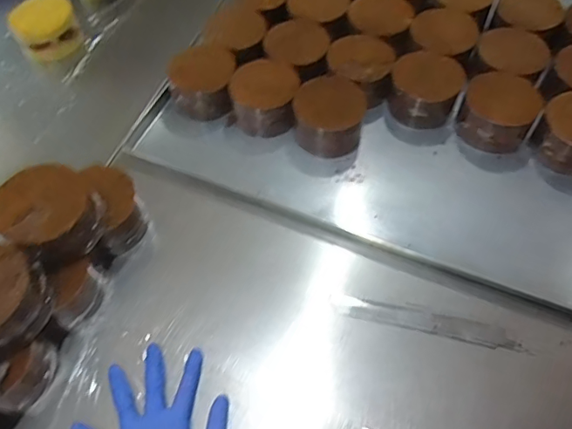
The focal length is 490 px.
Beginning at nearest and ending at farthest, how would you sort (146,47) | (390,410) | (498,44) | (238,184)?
(390,410), (238,184), (498,44), (146,47)

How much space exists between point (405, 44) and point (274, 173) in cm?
27.4

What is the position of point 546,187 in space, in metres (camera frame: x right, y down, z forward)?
(0.337, -0.036, 0.635)

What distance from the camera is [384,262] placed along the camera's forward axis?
1.911 feet

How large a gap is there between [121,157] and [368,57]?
1.228 feet

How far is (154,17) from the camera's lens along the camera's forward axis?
3.355 ft

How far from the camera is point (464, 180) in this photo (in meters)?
0.650

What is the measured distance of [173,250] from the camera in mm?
617

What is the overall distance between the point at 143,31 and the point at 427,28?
61.4cm

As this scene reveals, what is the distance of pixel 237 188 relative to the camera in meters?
0.633

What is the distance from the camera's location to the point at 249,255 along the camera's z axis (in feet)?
1.983

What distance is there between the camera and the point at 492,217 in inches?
24.35

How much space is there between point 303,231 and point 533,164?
12.82 inches

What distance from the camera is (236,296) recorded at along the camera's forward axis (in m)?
0.585

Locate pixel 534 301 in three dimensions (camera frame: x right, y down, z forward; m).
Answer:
(0.279, 0.097, 0.550)

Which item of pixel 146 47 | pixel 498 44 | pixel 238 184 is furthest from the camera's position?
pixel 146 47

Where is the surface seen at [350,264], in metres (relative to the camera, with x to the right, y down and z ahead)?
(0.077, 0.060, 0.582)

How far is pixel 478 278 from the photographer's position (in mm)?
566

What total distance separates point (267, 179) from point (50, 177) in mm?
257

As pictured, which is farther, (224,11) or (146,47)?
(146,47)

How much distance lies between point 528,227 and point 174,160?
460mm

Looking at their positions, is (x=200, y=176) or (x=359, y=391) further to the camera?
(x=200, y=176)

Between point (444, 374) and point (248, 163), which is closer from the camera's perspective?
point (444, 374)
